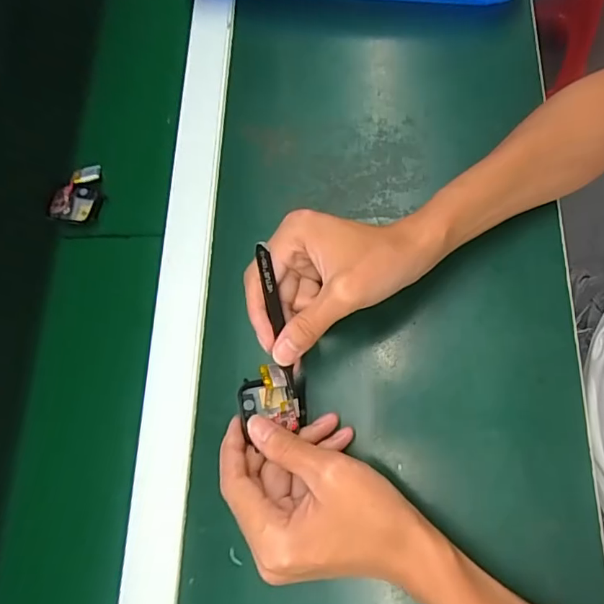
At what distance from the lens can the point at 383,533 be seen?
0.279 metres

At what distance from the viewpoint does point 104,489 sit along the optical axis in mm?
488

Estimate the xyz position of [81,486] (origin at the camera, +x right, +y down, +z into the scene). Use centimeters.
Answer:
(-19.1, 16.4, 48.4)

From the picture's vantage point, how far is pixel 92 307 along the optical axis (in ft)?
1.635

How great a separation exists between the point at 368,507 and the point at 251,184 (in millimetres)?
286

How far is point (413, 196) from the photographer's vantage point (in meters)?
0.408

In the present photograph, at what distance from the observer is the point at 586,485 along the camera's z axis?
1.052ft

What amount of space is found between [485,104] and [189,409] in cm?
36.6

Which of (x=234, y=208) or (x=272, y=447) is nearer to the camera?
(x=272, y=447)

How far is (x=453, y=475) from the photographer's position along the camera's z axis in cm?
34.3

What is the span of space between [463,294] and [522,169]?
107 mm

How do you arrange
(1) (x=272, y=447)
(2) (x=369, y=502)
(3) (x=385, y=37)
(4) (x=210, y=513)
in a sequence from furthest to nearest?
(3) (x=385, y=37) → (4) (x=210, y=513) → (1) (x=272, y=447) → (2) (x=369, y=502)

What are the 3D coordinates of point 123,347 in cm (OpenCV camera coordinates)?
(-16.8, 4.3, 51.6)

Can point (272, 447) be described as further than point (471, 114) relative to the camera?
No

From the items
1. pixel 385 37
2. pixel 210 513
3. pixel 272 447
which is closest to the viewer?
pixel 272 447

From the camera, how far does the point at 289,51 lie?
486 millimetres

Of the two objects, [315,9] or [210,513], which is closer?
[210,513]

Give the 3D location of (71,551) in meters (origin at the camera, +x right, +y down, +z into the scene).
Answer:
(-0.186, 0.208, 0.455)

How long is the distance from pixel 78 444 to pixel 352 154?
1.197 ft

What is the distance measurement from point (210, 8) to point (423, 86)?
226mm

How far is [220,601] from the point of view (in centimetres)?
35.5

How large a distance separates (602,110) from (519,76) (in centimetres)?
10.3

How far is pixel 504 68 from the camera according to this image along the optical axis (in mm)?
420
